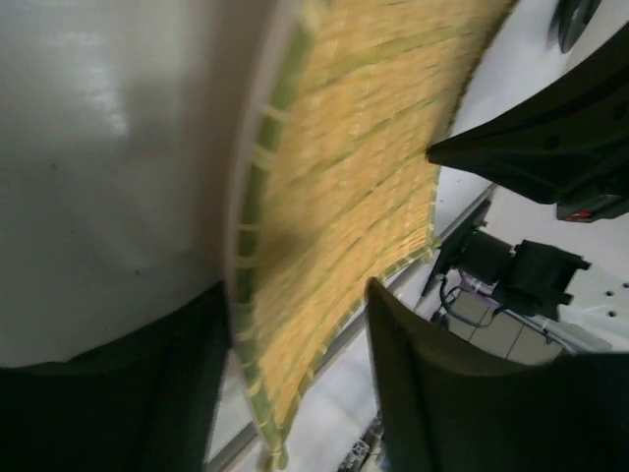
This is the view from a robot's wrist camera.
1. Determine whether the point at 309,261 is positioned farther from the camera than the point at 171,283.
1: Yes 2: No
1: Yes
2. From the camera, how far is the point at 389,97?
1: 172 mm 2: 92 mm
1: 172 mm
3. Any idea how far the point at 389,97 is from the point at 433,185?
1: 29 mm 2: 136 mm 3: 293 mm 4: 63 mm
2: 136 mm
4. Looking at this photo, what's the depth of the point at 433,185?
1: 293 mm 2: 542 mm
1: 293 mm
5. Depth estimate for the point at 314,326, please.
1: 118 mm 2: 382 mm 3: 212 mm
3: 212 mm
6. How far into the scene is the point at 326,196, counting from the camera?
1: 752 mm 2: 451 mm 3: 163 mm 4: 271 mm
3: 163 mm
